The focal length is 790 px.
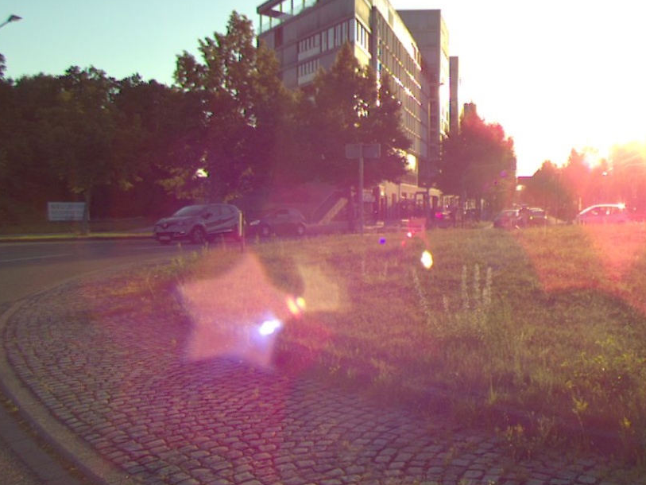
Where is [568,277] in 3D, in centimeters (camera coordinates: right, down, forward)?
(360, 52, 1127)

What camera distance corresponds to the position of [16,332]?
9.51 m

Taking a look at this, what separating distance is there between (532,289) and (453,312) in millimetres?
1726

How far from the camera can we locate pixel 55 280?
55.8ft

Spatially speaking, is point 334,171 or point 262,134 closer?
point 262,134

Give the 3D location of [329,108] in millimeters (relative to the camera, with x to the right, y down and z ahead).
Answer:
(528, -8736, 53330)

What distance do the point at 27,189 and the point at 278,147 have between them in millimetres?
31387

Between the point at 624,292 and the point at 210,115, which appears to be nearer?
the point at 624,292

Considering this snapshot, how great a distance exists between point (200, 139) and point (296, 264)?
33.1 metres

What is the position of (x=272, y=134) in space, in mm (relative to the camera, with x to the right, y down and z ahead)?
(-2783, -6104, 46944)

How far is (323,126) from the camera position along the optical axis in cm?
5198

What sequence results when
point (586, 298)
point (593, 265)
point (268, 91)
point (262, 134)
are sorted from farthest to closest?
1. point (268, 91)
2. point (262, 134)
3. point (593, 265)
4. point (586, 298)

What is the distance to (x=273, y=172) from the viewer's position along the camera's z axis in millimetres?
49386

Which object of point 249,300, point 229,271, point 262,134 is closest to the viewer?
point 249,300

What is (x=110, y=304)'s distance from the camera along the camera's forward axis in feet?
38.2

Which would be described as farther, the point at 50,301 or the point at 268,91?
the point at 268,91

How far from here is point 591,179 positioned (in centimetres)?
7623

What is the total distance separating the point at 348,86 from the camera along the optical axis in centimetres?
5276

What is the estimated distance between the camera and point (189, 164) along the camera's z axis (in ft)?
160

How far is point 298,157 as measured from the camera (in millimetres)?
48943

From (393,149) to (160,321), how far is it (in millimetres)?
45859

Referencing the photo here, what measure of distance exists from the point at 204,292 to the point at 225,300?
1237 mm

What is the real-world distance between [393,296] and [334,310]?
1341mm
